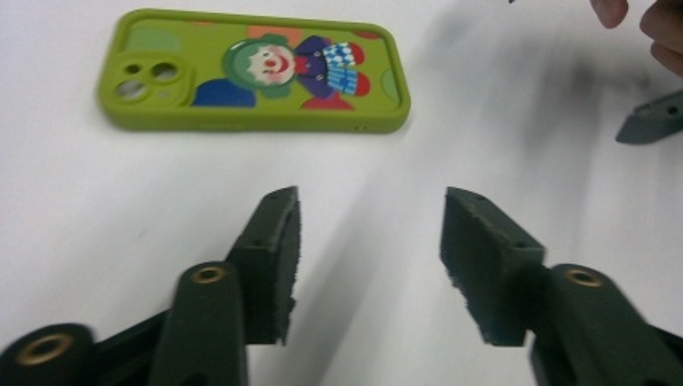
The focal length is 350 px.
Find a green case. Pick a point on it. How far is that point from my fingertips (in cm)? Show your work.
Where the fingertips would meet: at (373, 213), depth ≈ 11.2 cm
Green case: at (206, 71), depth ≈ 17.2 cm
Forward = object depth - fingertip depth = 17.2 - 11.2 = 6.0 cm
Right of the fingertips ≈ -7.7 cm
Down from the fingertips ≈ -6.7 cm
Distance = √(forward² + right² + down²) = √(6.0² + (-7.7)² + (-6.7)²) = 11.8 cm
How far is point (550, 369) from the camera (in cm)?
6.1
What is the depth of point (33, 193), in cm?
13.8
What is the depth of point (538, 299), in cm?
6.8
